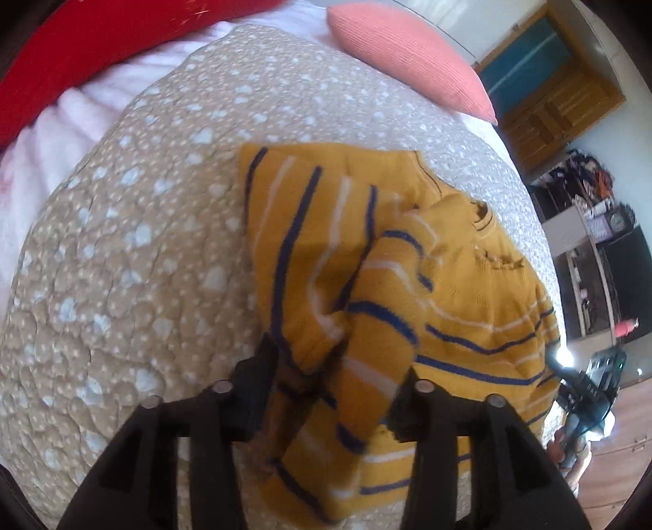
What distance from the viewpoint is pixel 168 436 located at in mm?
57

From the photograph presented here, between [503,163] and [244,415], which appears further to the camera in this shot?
[503,163]

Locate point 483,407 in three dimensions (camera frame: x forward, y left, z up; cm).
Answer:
(6.3, -5.4, -4.5)

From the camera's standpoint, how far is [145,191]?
126 mm

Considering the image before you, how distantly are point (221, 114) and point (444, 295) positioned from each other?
0.244m

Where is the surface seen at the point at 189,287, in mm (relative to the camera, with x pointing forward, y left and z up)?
(124, 73, -8)

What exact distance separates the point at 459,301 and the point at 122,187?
10.54 inches

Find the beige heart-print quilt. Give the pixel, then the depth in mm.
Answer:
(134, 245), 115 mm

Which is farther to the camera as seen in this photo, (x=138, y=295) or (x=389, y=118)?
(x=389, y=118)

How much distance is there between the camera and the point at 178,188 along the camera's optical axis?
5.44 inches

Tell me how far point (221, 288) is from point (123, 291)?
0.059 m

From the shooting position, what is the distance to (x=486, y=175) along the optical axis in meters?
0.372

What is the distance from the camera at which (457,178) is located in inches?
12.11

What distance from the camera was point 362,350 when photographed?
0.084m

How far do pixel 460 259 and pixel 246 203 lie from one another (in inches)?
7.17

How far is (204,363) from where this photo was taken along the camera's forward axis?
11.4 centimetres

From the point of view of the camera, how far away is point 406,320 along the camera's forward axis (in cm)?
8.7
